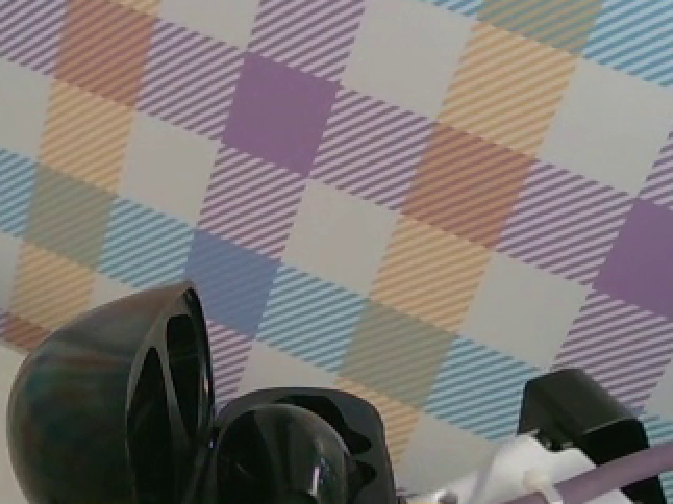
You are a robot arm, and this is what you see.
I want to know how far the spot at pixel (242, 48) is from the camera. 71.7 cm
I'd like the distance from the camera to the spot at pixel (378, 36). 68.9 cm
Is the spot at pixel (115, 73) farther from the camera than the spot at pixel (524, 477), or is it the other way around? the spot at pixel (115, 73)
